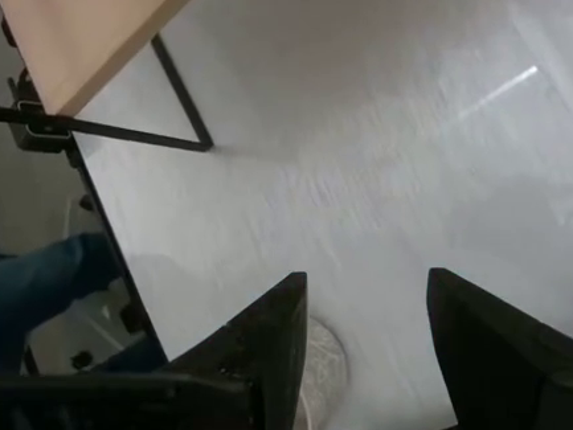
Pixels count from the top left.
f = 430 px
how far between the point at (381, 40) and the point at (204, 86)
(in centimetres) A rough figure will do.
Answer: 16
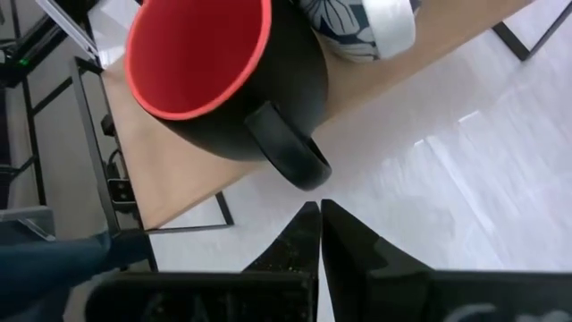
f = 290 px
how far between the point at (463, 213) and the point at (387, 196)
(in centimetres) A rough figure will do.
Answer: 8
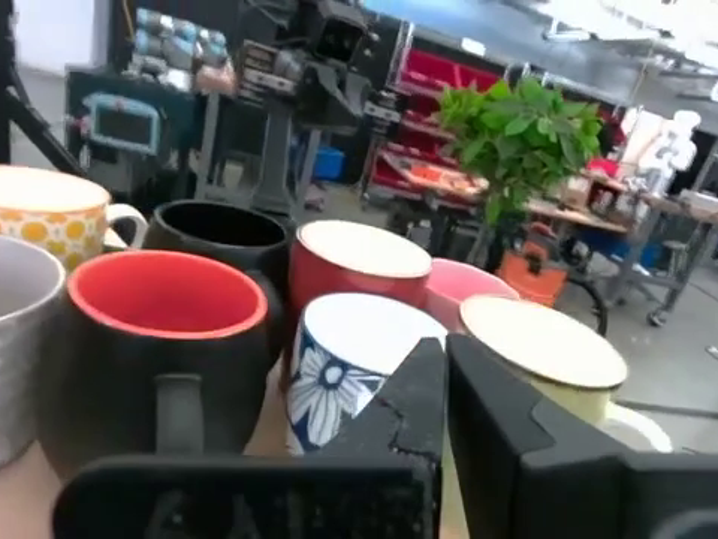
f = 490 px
how far between the point at (175, 92) and the point at (93, 120)
(in centimetres) A rough figure will do.
Answer: 42
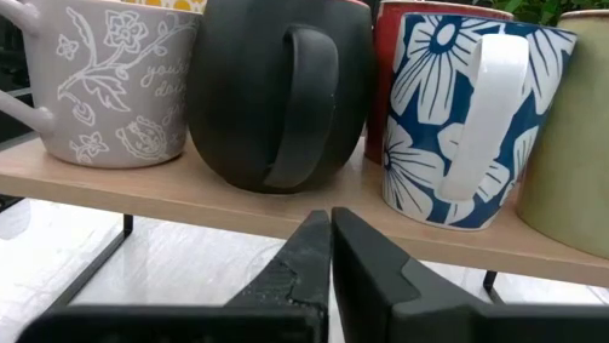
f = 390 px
how far between the point at (259, 51) and the point at (181, 298)
(in centimetres) A rough figure will do.
Answer: 25
